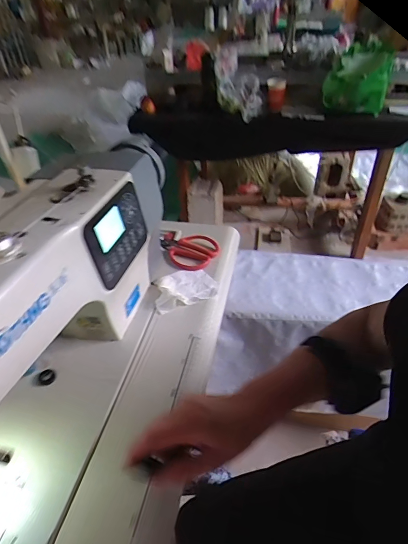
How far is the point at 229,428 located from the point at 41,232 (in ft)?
0.97

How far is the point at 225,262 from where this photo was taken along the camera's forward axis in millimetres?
722

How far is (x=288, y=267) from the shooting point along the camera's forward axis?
104.2 centimetres

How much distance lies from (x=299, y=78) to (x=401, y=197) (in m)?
0.82

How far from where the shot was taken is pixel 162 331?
1.873 ft

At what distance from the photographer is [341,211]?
203.3 cm

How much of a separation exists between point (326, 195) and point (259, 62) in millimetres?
777

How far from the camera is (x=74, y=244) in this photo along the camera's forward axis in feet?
1.39

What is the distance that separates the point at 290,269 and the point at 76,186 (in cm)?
70.5

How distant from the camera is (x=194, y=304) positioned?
2.072ft

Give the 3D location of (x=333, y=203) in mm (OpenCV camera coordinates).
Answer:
(710, -375, 1948)

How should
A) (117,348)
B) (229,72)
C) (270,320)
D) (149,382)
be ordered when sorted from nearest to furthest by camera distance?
(149,382) < (117,348) < (270,320) < (229,72)

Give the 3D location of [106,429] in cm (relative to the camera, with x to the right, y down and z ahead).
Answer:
(-12.3, 20.1, 45.2)

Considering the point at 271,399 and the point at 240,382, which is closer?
the point at 271,399

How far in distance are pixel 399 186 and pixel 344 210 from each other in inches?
20.58

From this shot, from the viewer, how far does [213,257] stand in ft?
2.38

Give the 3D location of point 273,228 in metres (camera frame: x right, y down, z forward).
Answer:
(0.403, -0.252, 2.067)

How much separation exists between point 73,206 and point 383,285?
2.790 feet

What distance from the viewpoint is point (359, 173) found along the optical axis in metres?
2.57

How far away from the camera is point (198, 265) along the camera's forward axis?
2.333 ft

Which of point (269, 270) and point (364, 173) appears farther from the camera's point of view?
point (364, 173)

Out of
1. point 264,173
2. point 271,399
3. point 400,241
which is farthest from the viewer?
point 264,173

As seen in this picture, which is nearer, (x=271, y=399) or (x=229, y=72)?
(x=271, y=399)
